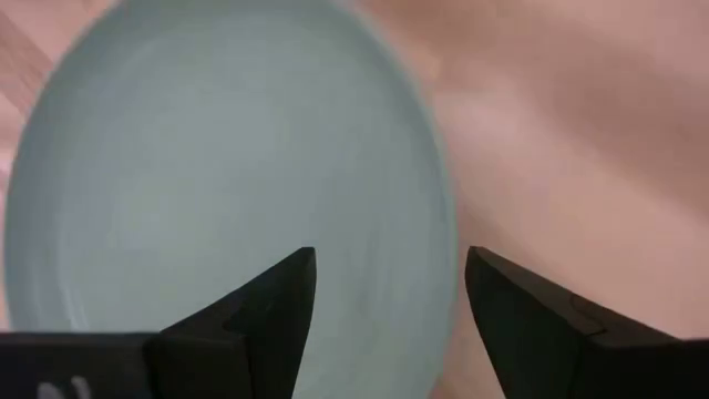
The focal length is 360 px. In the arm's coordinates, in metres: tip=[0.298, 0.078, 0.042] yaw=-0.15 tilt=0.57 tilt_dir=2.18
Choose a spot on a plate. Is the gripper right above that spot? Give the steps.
Plate: at (227, 147)
Where the gripper would land: (431, 249)
Offset right in the picture: about -0.109 m
Offset up in the picture: about 0.051 m
Picture right, in the arm's axes = (cos(yaw), sin(yaw)) = (cos(-0.15), sin(-0.15)) = (0.989, -0.149)
Picture up, in the arm's axes = (-sin(yaw), cos(yaw)) = (0.149, 0.989)
Move = offset right * picture right + offset up * picture up = -0.109 * (0.989, -0.149) + 0.051 * (0.149, 0.989) = (-0.100, 0.067) m
Goal = tip + move = (0.298, 0.078) + (-0.100, 0.067) = (0.198, 0.145) m
Distance to move = sqrt((-0.100)^2 + 0.067^2) = 0.120 m
Lined up (within 0.02 m)? 0.120 >= 0.02, so no
